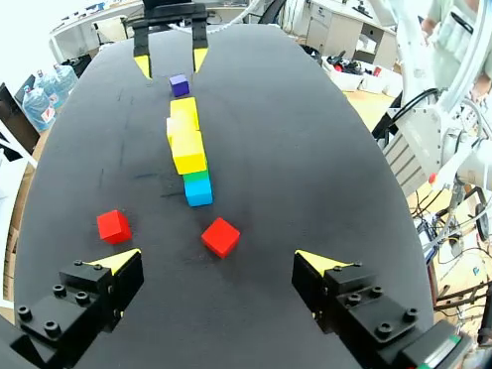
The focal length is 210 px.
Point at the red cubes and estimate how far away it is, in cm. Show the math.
Pixel: (221, 235)
Edges: (210, 250), (231, 224)
Size in the image = √((231 − 210)² + (250 − 224)²) = 33 px
Physical size ≈ 3.6 cm
Distance = focal length × physical size ÷ size in the image = 210 × 3.6 ÷ 33 = 22.9 cm
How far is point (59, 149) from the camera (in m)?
0.331
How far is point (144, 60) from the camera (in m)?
0.250
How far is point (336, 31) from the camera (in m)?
1.318
